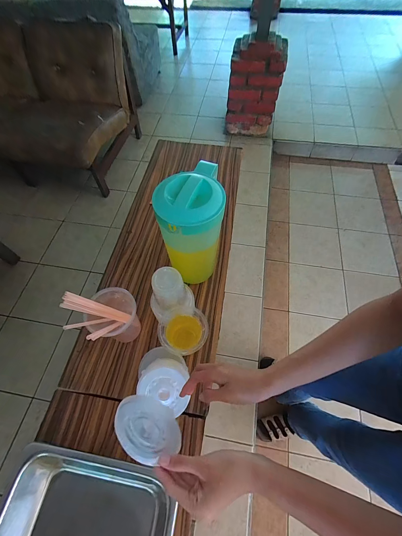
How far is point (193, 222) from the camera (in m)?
0.45
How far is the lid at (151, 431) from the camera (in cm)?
32.8
